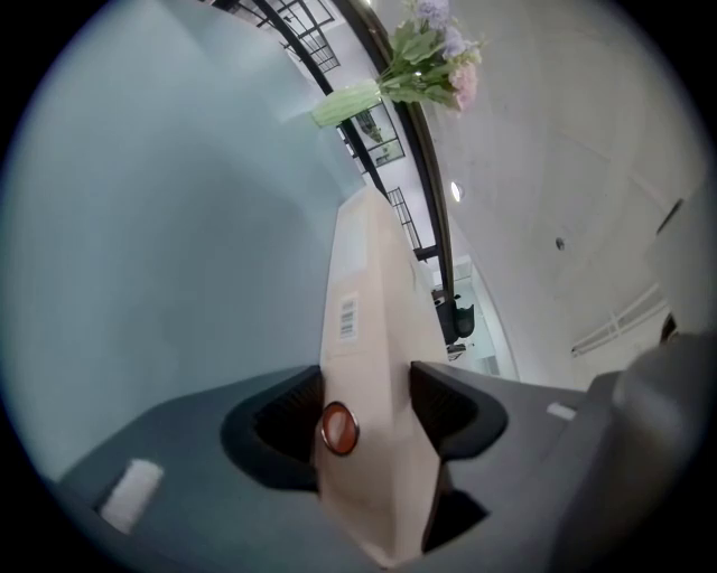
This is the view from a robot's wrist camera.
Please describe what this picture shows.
A wide-angle view from a gripper shows its dark jaws around a pale box in a bright room, with a pale blue-grey surface to the left and flowers in a vase near the top.

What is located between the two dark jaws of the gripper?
A pale box.

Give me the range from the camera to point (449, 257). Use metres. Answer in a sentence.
It's about 0.874 metres away.

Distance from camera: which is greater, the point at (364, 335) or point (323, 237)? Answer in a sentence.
It's point (323, 237).

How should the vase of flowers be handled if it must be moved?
Gently, held upright by the vase.

